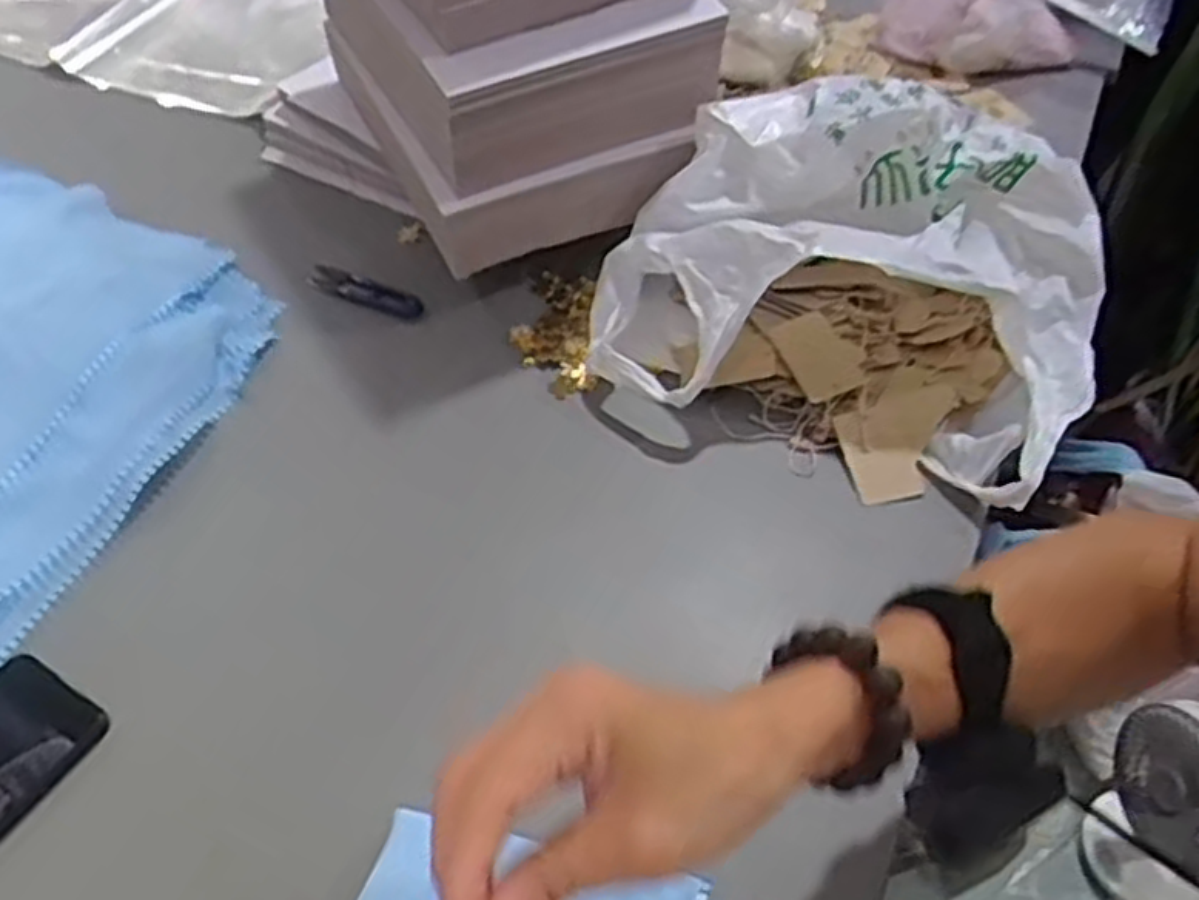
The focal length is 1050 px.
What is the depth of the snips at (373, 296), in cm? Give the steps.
Edge pixels: (310, 274), (424, 312)
Actual size: about 8.9 cm
Size in the image = sqrt((424 - 310)^2 + (312 - 274)^2) = 120 px
Distance from the camera = focal length * actual size / size in the image = 1050 * 8.9 / 120 = 77.9 cm
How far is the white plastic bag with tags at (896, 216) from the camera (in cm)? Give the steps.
Edge pixels: (607, 254), (1091, 406)
Actual size: about 33.4 cm
Size in the image = sqrt((1091 - 607)^2 + (406 - 254)^2) = 507 px
Distance from the camera = focal length * actual size / size in the image = 1050 * 33.4 / 507 = 69.2 cm
